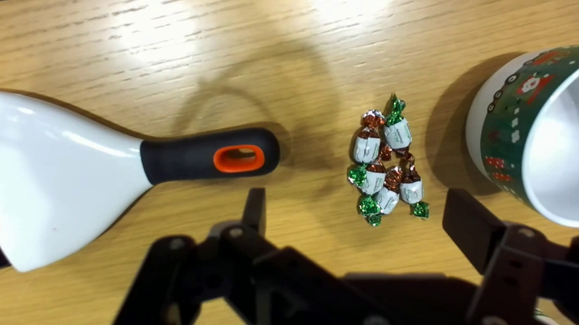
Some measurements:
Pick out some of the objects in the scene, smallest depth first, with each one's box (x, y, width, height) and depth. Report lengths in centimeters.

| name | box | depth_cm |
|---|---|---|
| green and white mug | [466, 46, 113, 182] | 20.8 |
| white scoop | [0, 92, 279, 180] | 24.2 |
| wrapped candy | [384, 94, 28, 57] | 26.6 |
| wrapped candy | [354, 110, 31, 53] | 27.0 |
| wrapped candy | [348, 160, 38, 35] | 28.0 |
| wrapped candy | [400, 153, 29, 66] | 28.8 |
| wrapped candy | [373, 166, 30, 48] | 29.0 |

